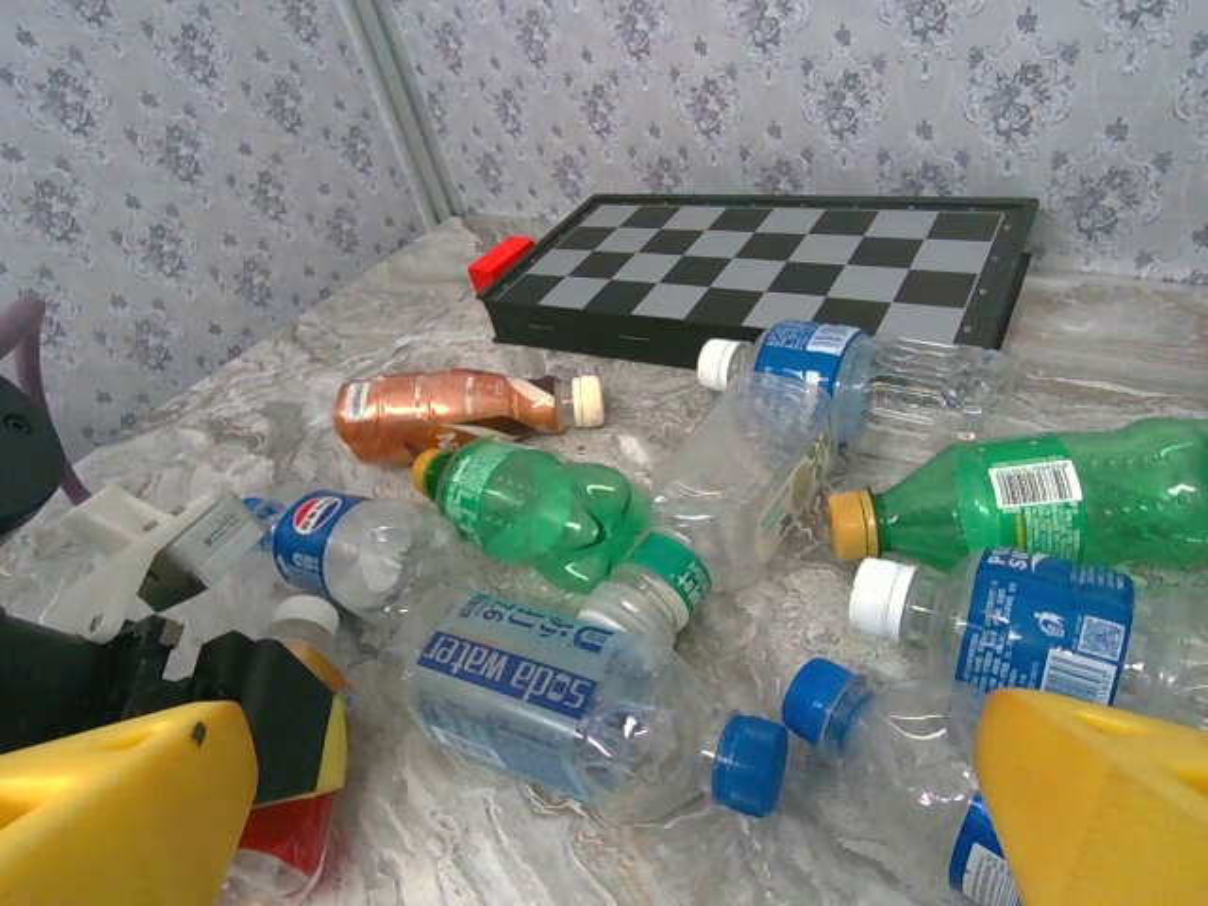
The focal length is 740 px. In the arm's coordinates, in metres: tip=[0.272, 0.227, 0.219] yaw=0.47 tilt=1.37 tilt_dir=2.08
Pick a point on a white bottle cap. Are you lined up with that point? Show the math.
White bottle cap: at (882, 580)
Going straight down, the gripper lands: below the picture
Offset right in the picture ≈ 0.075 m
Offset up in the picture ≈ 0.143 m
Picture right, in the arm's axes = (cos(yaw), sin(yaw)) = (cos(0.47), sin(0.47)) = (0.892, 0.453)
Picture up, in the arm's axes = (-sin(yaw), cos(yaw)) = (-0.453, 0.892)
Move = offset right × picture right + offset up × picture up = 0.075 × (0.892, 0.453) + 0.143 × (-0.453, 0.892) = (0.002, 0.162) m
New position = tip + move = (0.272, 0.227) + (0.002, 0.162) = (0.274, 0.389) m
Length of the move = √(0.002² + 0.162²) = 0.162 m
Lined up (within 0.02 m)? 0.162 ≥ 0.02, so no
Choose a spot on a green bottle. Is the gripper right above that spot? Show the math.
Green bottle: at (559, 518)
Going straight down, the gripper lands: below the picture
Offset right in the picture ≈ -0.053 m
Offset up in the picture ≈ 0.200 m
Picture right, in the arm's axes = (cos(yaw), sin(yaw)) = (cos(0.47), sin(0.47)) = (0.892, 0.453)
Picture up, in the arm's axes = (-sin(yaw), cos(yaw)) = (-0.453, 0.892)
Move = offset right × picture right + offset up × picture up = -0.053 × (0.892, 0.453) + 0.200 × (-0.453, 0.892) = (-0.138, 0.154) m
New position = tip + move = (0.272, 0.227) + (-0.138, 0.154) = (0.134, 0.381) m
Length of the move = √((-0.138)² + 0.154²) = 0.207 m
Lined up (within 0.02 m)? 0.207 ≥ 0.02, so no
